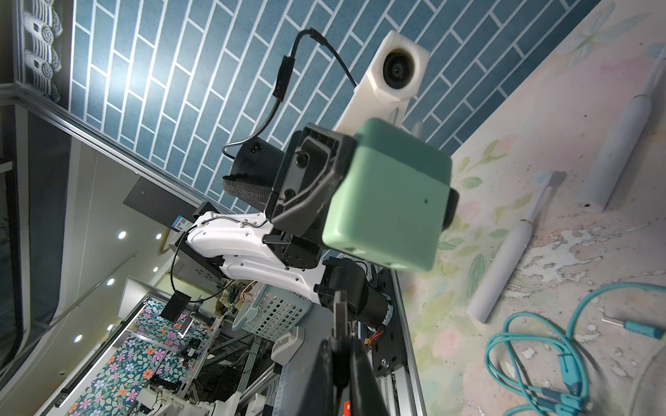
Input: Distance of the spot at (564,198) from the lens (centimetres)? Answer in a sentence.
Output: The range from the camera to the spot at (564,198) is 29.4 cm.
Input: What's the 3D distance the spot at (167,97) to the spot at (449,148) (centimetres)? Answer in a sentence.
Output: The vector from the spot at (167,97) to the spot at (449,148) has a length of 70.8 cm.
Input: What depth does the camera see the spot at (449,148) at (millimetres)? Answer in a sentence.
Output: The camera is separated from the spot at (449,148) by 590 mm.
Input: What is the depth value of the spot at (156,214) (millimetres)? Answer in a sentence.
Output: The distance between the lens and the spot at (156,214) is 789 mm.
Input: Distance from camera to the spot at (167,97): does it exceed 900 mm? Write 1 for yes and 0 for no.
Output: 0
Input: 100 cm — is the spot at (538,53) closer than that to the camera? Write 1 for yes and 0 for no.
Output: 1
